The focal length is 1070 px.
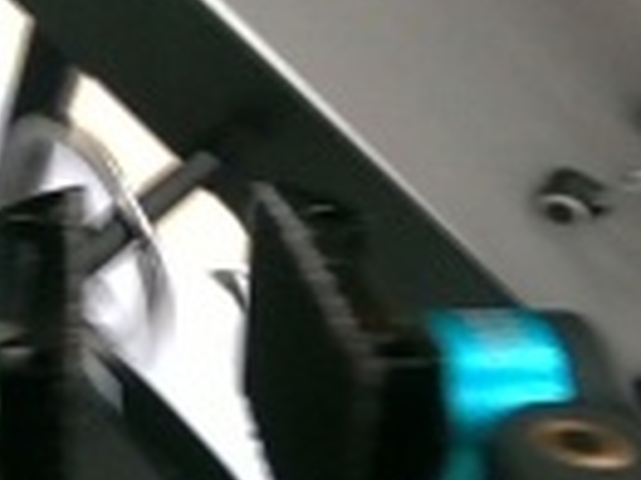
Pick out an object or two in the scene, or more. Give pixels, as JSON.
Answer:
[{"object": "silvery ring", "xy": [100, 237]}]

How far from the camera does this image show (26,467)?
0.081 meters

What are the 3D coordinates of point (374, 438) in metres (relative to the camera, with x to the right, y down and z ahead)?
(0.004, 0.015, 0.083)

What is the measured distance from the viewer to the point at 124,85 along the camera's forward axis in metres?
0.144

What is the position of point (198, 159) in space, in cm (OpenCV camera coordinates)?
(-1.6, -1.1, 13.9)

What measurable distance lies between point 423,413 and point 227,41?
6.2 cm

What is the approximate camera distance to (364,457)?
3.27 inches

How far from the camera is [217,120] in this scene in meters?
0.139

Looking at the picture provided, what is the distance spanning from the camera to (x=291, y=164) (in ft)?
0.434

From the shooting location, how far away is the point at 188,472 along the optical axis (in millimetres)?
281

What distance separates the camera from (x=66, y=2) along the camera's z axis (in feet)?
0.458

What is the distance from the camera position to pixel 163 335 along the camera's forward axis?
0.323m
